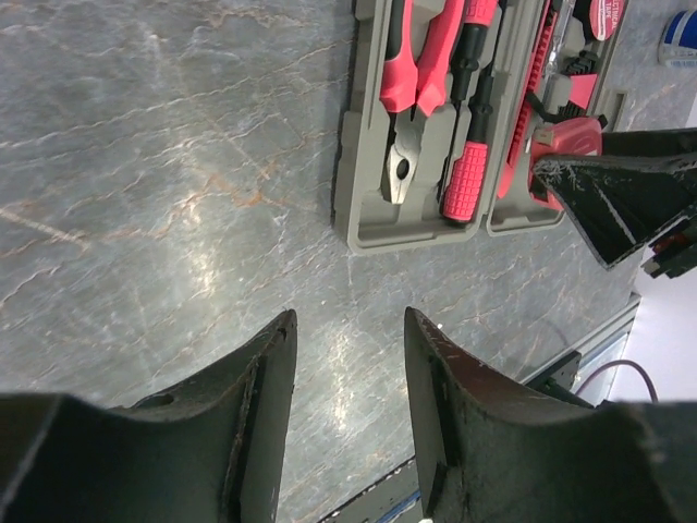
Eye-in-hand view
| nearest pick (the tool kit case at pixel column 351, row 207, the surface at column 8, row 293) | the surface at column 8, row 293 |
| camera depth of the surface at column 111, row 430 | 0.040 metres |
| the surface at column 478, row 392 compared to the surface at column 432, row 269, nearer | the surface at column 478, row 392 |
